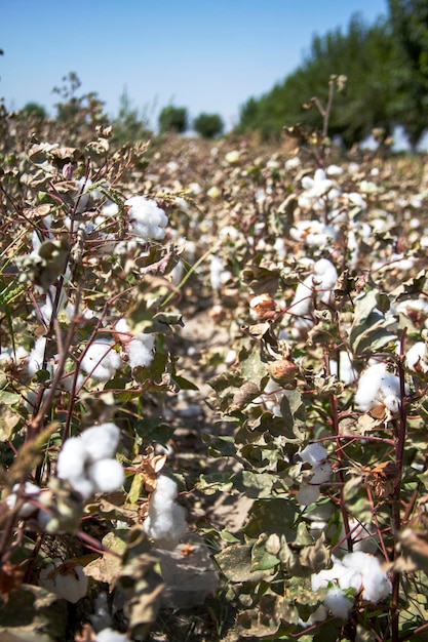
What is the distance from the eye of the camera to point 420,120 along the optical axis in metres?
19.5

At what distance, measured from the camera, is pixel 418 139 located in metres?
22.7

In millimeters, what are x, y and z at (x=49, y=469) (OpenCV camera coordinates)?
(-300, 271, 1062)

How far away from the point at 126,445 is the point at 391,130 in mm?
24464

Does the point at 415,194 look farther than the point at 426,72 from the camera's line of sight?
No

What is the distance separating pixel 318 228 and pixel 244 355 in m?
0.62

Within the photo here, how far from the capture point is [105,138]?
1272mm

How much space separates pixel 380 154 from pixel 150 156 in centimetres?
165

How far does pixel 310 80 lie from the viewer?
2788cm

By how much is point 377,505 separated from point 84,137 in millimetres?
2495

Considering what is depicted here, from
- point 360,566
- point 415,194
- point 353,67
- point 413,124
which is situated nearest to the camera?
point 360,566

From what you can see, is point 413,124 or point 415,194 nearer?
point 415,194

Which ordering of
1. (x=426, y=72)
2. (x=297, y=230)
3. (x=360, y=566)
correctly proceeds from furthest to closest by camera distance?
(x=426, y=72)
(x=297, y=230)
(x=360, y=566)

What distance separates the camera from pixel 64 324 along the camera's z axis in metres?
1.07

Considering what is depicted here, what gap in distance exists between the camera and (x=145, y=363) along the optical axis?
1.00 metres

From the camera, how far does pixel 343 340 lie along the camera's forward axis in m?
1.12

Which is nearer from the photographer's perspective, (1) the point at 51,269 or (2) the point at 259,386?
(1) the point at 51,269

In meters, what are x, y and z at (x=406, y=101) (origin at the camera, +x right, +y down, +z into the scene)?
(6.08, -6.93, 18.31)

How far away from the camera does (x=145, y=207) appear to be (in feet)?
3.76

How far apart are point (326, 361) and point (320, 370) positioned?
191mm

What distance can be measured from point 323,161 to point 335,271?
803mm

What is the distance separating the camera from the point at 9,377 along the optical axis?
1067 millimetres

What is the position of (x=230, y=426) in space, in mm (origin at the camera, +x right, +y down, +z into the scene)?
(54, 344, 1898)
